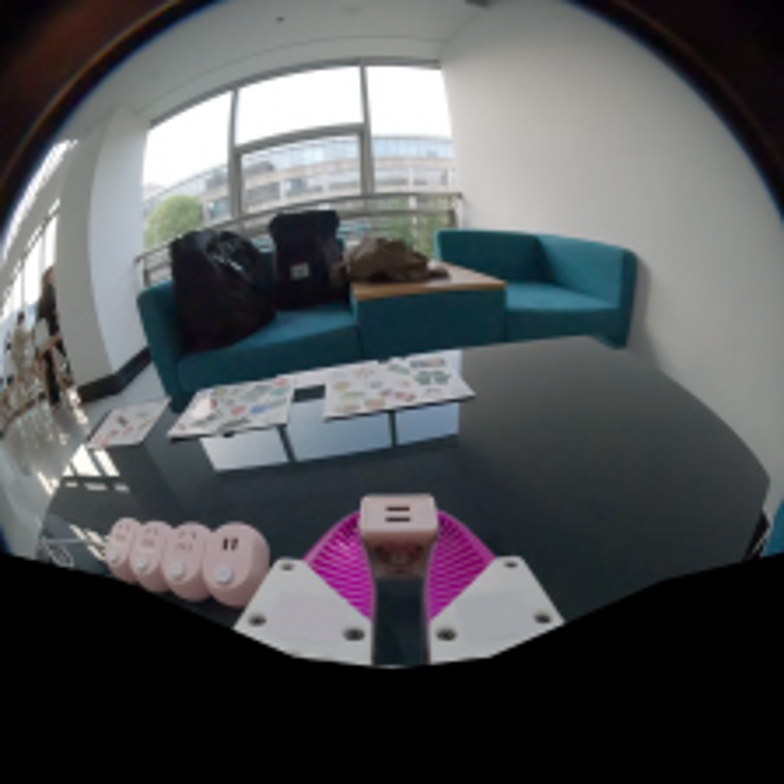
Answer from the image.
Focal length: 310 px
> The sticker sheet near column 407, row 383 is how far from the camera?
about 46.8 centimeters
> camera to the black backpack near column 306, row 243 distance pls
about 110.3 centimeters
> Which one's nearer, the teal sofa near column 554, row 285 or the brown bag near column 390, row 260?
the brown bag
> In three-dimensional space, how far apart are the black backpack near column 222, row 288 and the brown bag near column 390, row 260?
about 51.4 centimeters
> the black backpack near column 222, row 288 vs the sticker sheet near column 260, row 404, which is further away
the black backpack
